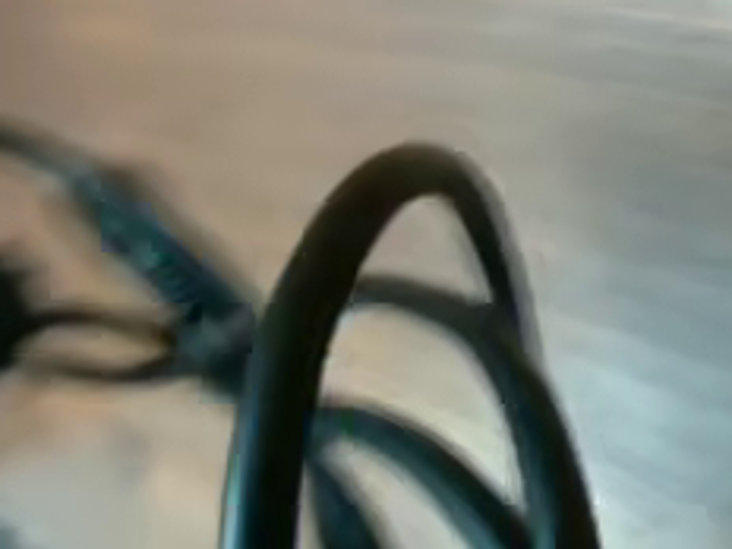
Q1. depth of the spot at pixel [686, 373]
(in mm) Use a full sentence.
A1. Relative to the camera, the spot at pixel [686, 373] sits at a depth of 254 mm.

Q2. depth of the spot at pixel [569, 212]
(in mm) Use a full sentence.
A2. Relative to the camera, the spot at pixel [569, 212] sits at a depth of 275 mm.

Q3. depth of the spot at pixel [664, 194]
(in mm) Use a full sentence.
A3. Relative to the camera, the spot at pixel [664, 194] sits at a depth of 247 mm.

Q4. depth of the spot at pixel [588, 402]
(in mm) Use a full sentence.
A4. Relative to the camera, the spot at pixel [588, 402] sits at a depth of 285 mm.

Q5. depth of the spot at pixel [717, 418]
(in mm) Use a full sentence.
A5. Relative to the camera, the spot at pixel [717, 418] sits at a depth of 248 mm.

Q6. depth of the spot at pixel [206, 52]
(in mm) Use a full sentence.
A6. Relative to the camera, the spot at pixel [206, 52] sits at a depth of 405 mm.

